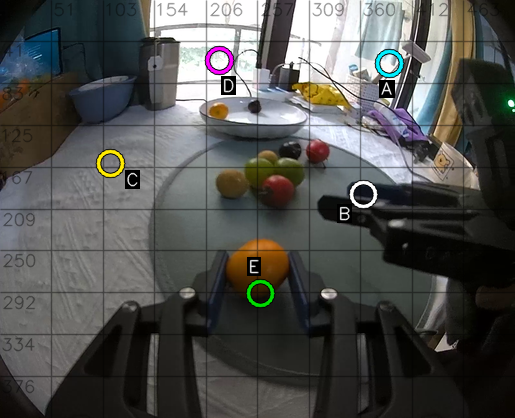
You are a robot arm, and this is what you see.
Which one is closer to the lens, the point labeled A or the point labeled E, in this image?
The point labeled E is nearer.
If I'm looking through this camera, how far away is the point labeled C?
The depth is 0.200 m.
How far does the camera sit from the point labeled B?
About 0.155 m from the camera.
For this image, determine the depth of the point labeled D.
Close to 1.566 m.
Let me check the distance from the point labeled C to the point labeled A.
roughly 1.860 m
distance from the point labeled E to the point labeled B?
About 0.122 m apart.
